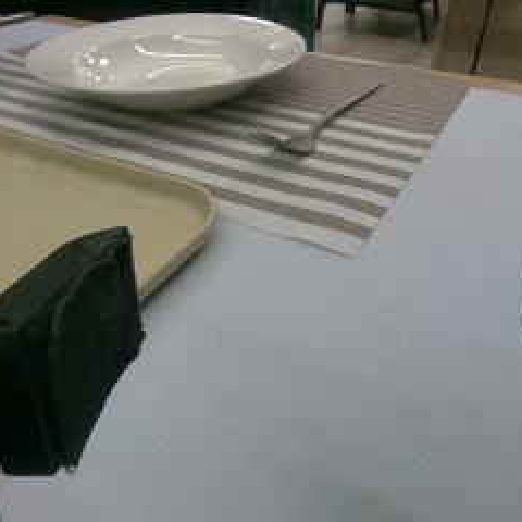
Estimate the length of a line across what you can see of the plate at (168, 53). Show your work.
True size ≈ 19.2 cm
Edges: (31, 73), (303, 52)
Apparent size = √((303 − 31)² + (73 − 52)²) = 273 px
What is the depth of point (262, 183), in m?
0.277
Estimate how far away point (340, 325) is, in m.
0.190
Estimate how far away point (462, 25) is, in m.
1.394
